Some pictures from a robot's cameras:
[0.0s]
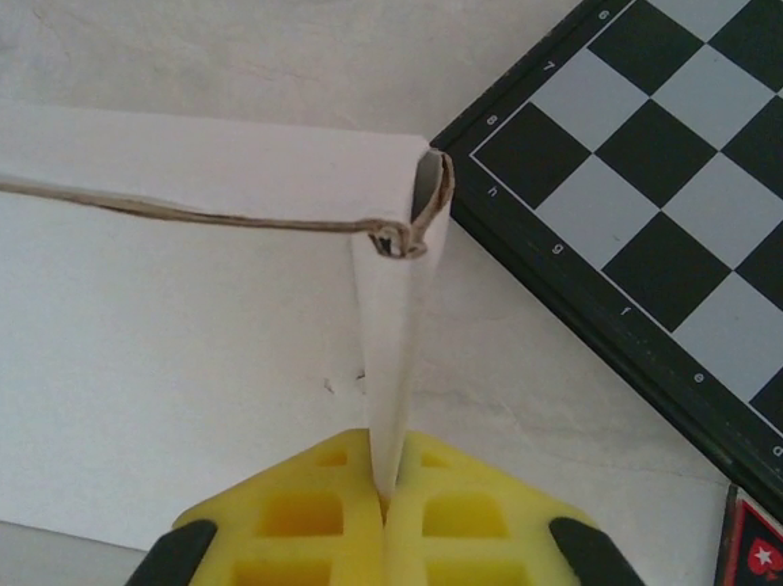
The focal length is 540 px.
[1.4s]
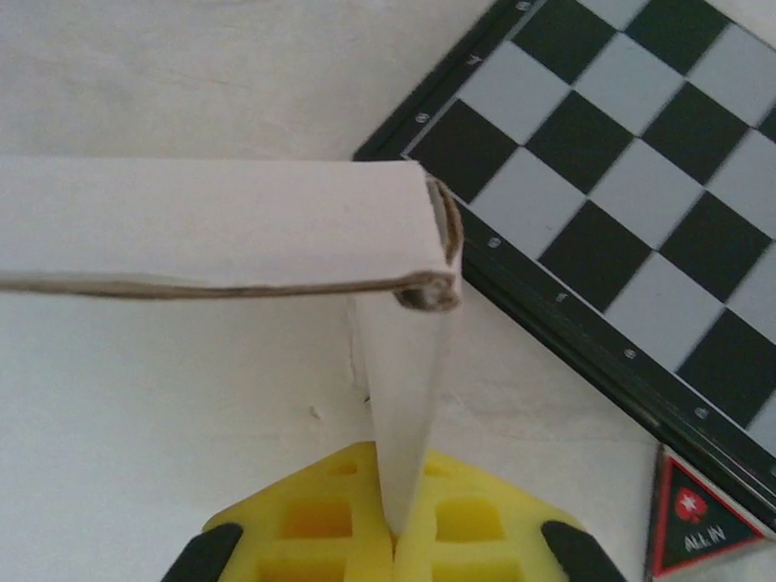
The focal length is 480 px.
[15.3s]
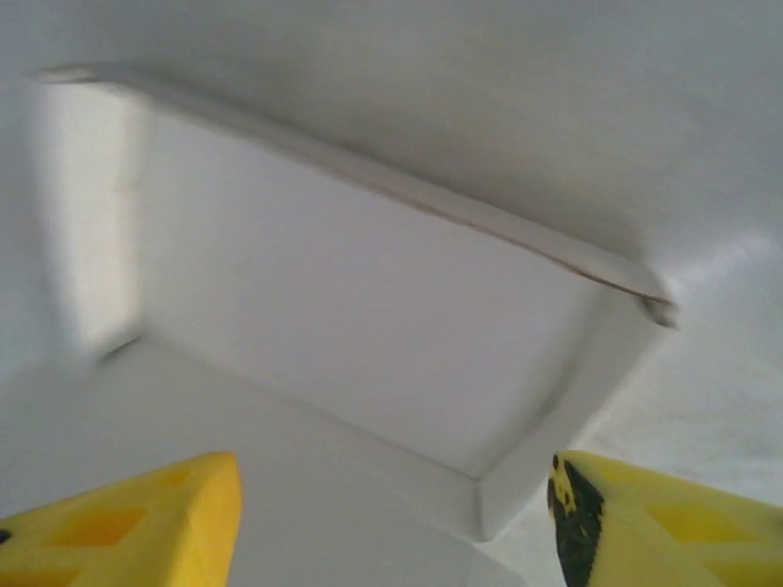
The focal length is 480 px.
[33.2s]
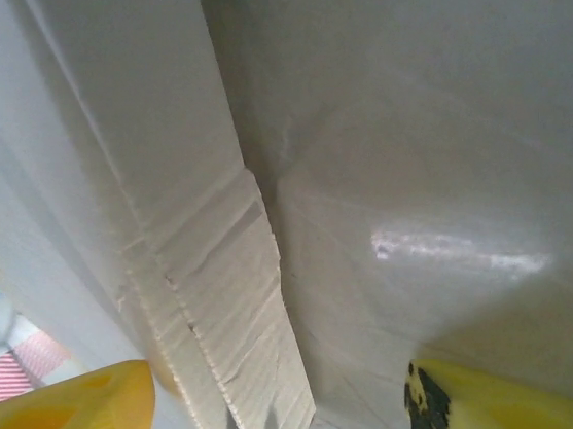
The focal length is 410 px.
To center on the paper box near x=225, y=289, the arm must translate left.
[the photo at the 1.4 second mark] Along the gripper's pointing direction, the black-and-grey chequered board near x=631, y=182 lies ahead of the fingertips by 16 cm.
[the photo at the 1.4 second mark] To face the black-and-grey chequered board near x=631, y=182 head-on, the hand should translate 12 cm to the right and 2 cm up.
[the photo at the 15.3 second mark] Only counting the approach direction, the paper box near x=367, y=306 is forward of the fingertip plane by 10 cm.
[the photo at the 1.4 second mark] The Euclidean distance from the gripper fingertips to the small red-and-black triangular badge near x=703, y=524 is 23 cm.
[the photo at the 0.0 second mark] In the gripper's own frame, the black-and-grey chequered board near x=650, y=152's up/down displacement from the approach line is 1 cm up.
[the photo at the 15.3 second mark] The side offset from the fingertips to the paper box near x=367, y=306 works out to 1 cm to the left.
